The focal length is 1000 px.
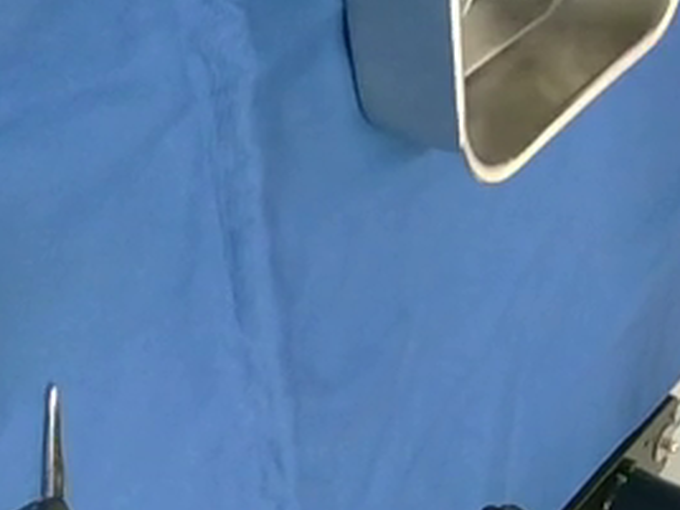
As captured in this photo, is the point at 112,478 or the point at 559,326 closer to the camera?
the point at 112,478

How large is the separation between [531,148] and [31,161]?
6.82 inches

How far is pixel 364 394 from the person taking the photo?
0.385 m

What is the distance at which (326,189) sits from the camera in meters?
0.332

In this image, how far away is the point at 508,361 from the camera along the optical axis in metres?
0.478

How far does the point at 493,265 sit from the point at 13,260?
9.57 inches

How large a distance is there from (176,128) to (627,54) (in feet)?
0.640

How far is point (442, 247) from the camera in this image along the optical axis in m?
0.401

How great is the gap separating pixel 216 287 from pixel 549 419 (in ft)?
0.956

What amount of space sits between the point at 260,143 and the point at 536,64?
0.433 ft

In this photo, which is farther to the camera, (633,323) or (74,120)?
(633,323)

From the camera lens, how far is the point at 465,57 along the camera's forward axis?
0.374 metres

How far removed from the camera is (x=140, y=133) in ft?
0.872

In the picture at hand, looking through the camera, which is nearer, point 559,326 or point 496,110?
point 496,110

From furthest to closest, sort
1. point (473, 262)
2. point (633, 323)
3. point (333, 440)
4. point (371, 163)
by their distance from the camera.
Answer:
1. point (633, 323)
2. point (473, 262)
3. point (333, 440)
4. point (371, 163)

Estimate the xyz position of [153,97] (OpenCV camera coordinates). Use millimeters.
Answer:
(-49, -40, 266)

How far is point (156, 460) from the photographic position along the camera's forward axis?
30.2cm

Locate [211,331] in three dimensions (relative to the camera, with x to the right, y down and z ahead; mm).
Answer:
(-40, 24, 308)

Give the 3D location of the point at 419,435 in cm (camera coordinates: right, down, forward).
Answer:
(3.5, 7.8, 43.0)

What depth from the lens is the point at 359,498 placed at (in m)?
0.403

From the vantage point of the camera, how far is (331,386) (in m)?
0.366

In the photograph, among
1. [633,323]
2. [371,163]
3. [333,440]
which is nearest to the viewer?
[371,163]

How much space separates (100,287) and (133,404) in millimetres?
41
